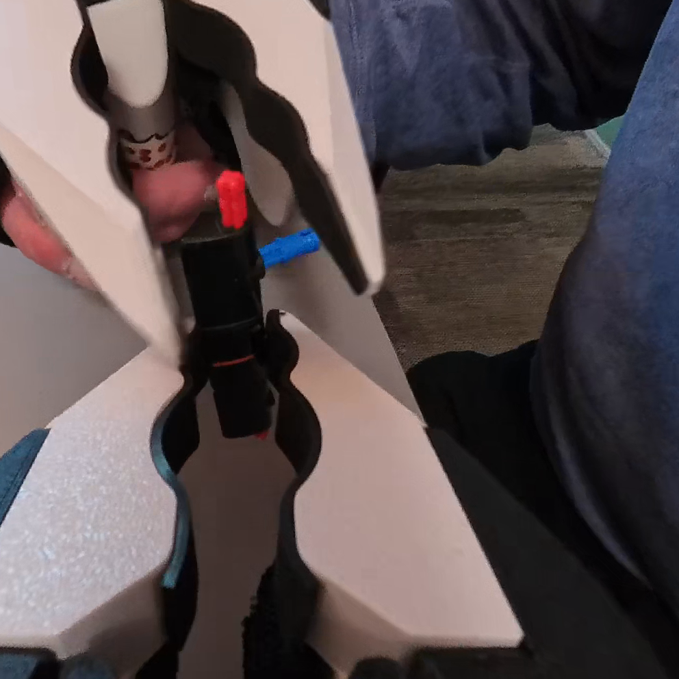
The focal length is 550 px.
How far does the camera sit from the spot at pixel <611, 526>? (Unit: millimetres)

326 mm

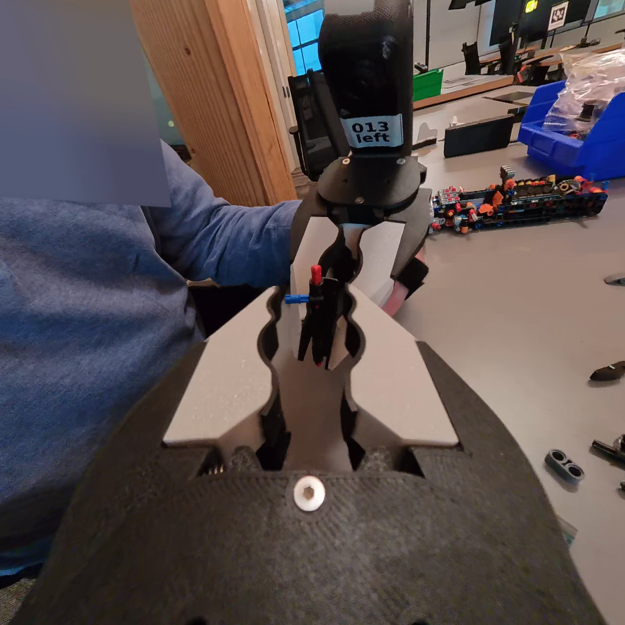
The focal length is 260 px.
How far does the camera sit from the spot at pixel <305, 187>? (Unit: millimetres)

3637 mm

